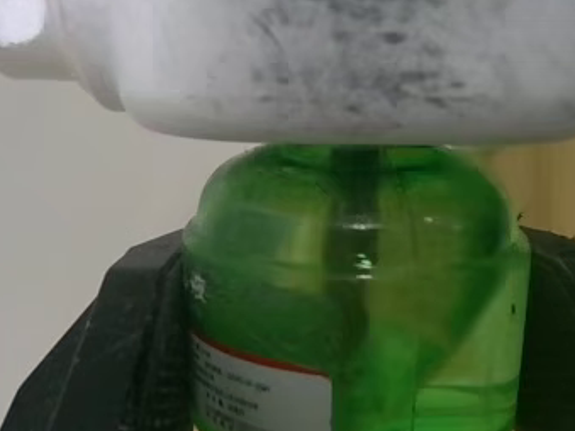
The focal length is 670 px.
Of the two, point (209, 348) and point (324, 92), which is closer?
point (324, 92)

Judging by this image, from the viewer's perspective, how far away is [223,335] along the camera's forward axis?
73 mm

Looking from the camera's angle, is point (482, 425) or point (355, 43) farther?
point (482, 425)

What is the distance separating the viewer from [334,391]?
0.229 feet

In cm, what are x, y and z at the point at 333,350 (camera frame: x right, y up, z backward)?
(0.5, -1.4, -6.8)

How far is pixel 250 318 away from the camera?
0.232 feet

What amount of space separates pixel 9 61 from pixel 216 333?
0.036 metres

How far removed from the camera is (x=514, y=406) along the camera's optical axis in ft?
0.257

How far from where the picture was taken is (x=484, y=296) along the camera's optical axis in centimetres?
7.1

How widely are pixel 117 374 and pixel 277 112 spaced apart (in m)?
0.030

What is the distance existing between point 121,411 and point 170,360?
1.3 cm

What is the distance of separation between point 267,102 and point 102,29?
18mm

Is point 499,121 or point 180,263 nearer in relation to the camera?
point 499,121

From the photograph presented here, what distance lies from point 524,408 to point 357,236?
3.4 cm

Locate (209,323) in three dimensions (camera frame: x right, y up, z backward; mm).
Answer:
(-9, -12, -74)

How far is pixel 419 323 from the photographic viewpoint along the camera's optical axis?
0.069m

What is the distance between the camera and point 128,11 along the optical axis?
0.058 meters

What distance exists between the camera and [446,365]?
71 millimetres

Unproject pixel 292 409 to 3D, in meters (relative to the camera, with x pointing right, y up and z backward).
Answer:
(0.001, -0.021, -0.071)

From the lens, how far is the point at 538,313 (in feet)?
0.255
